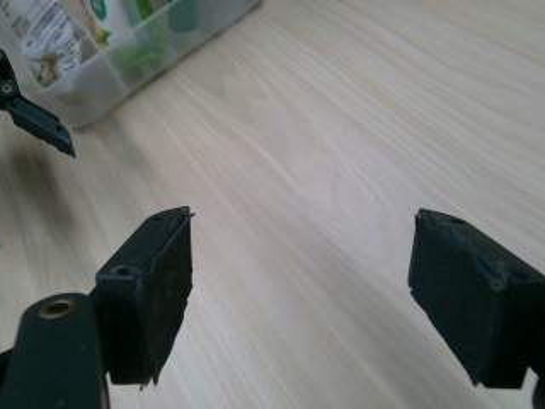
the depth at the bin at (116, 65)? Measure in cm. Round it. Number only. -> 29
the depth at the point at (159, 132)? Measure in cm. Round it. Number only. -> 29
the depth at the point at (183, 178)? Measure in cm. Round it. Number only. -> 26
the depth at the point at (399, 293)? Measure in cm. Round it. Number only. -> 19
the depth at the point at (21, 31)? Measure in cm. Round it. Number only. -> 26
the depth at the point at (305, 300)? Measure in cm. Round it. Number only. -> 20
